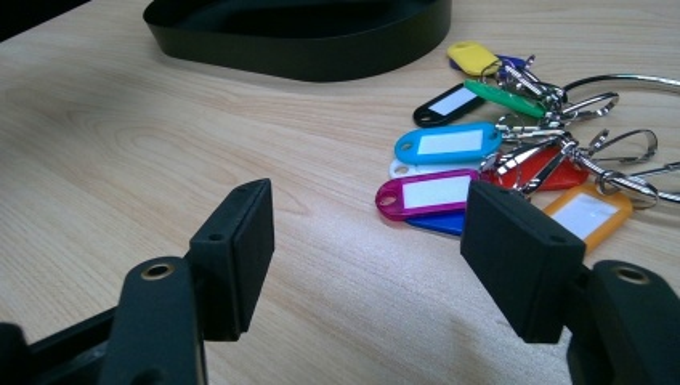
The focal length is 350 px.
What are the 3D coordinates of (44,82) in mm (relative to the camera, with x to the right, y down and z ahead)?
(-282, -105, 330)

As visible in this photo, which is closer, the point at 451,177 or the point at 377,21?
the point at 451,177

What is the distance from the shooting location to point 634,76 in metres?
0.18

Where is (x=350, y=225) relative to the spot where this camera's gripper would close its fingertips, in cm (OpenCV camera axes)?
(-0.4, 0.8, 3.9)

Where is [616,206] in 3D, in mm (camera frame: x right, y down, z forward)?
(103, 5, 129)

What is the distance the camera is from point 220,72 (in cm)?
27.7

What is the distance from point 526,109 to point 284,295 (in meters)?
0.14

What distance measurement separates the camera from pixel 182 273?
0.07 meters

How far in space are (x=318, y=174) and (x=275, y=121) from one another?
0.198 ft

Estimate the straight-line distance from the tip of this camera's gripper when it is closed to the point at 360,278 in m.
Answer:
0.03

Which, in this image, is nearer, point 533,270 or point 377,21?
point 533,270

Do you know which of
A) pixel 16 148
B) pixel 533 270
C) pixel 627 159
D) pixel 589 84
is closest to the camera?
pixel 533 270

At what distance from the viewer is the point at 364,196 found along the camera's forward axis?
161 millimetres

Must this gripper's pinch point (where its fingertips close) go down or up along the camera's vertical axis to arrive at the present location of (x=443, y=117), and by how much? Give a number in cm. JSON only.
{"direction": "up", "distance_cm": 4.5}

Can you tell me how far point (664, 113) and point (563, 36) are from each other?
0.291 ft

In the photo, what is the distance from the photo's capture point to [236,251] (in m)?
0.07

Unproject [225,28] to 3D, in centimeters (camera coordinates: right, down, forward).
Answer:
(-11.2, -16.1, 34.0)

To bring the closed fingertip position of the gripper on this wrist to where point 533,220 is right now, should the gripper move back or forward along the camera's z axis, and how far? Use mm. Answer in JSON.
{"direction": "back", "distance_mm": 38}

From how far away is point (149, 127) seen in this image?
240mm

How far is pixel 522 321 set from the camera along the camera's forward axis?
0.238 ft

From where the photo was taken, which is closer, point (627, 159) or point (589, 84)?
point (627, 159)

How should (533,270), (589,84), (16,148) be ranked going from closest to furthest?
1. (533,270)
2. (589,84)
3. (16,148)

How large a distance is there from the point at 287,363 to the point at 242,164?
11.1cm

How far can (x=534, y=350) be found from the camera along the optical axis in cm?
10.6

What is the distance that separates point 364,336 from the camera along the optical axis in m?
0.12

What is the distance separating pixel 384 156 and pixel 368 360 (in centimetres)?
9.8

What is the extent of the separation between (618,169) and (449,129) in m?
0.07
